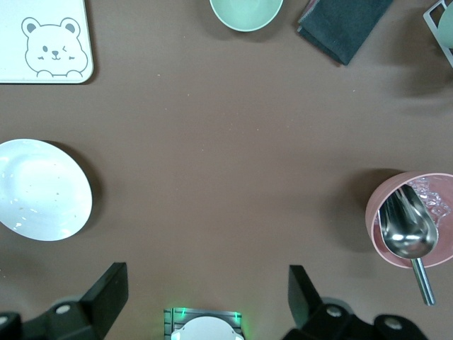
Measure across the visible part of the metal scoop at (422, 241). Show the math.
Actual size ≈ 8.2 cm
Edges: (400, 256), (437, 232)
Apparent size = sqrt((437 - 400)^2 + (256 - 232)^2) = 44 px
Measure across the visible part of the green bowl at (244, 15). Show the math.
Actual size ≈ 9.6 cm
Edges: (216, 15), (275, 15)
Apparent size = 275 - 216 = 59 px
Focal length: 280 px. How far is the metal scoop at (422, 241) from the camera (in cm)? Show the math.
Distance = focal length * actual size / apparent size = 280 * 8.2 / 44 = 52.2 cm
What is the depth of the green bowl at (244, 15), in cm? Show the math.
Distance = focal length * actual size / apparent size = 280 * 9.6 / 59 = 45.6 cm
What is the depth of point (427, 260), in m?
0.55
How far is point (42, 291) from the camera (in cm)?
67.1
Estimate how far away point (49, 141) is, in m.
0.55
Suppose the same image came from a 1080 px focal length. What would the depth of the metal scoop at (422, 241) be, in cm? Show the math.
Distance = focal length * actual size / apparent size = 1080 * 8.2 / 44 = 201.3 cm
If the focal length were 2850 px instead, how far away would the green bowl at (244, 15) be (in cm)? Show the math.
Distance = focal length * actual size / apparent size = 2850 * 9.6 / 59 = 463.7 cm
